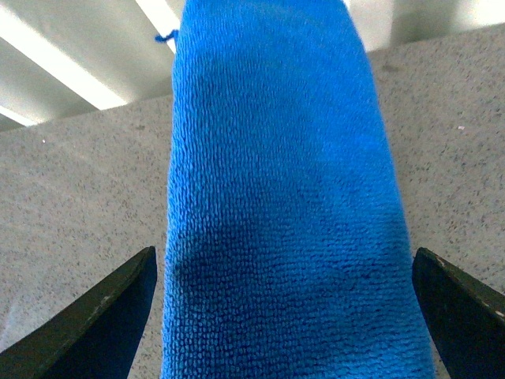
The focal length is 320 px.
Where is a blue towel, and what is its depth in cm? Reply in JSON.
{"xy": [276, 181], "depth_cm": 12.0}
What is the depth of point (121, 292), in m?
0.08
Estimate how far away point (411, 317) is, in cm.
10.7
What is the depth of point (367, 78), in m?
0.17
